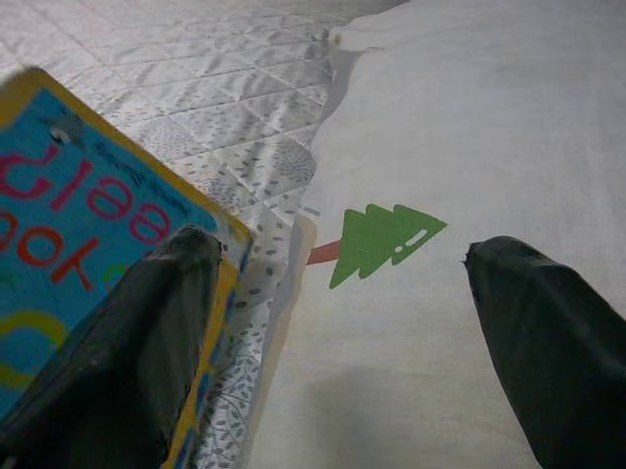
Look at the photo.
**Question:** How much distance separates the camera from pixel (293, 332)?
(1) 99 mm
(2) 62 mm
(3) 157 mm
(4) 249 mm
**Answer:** 3

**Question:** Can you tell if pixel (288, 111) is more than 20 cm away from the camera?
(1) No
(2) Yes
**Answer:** 2

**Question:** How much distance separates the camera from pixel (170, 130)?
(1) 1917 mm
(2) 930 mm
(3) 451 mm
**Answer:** 3

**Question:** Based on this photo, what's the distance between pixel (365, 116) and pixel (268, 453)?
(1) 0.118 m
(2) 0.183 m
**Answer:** 2

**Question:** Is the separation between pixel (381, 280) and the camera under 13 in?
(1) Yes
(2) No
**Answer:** 1

